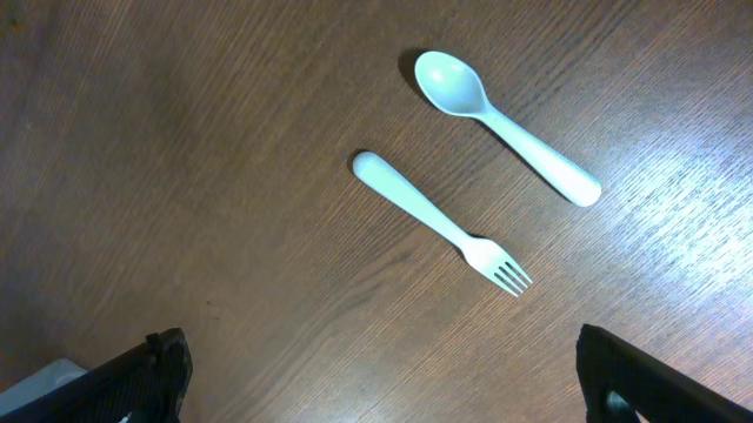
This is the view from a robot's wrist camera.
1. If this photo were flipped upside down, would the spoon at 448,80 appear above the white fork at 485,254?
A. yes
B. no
B
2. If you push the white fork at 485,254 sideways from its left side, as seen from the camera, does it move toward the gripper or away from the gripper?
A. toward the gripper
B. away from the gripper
B
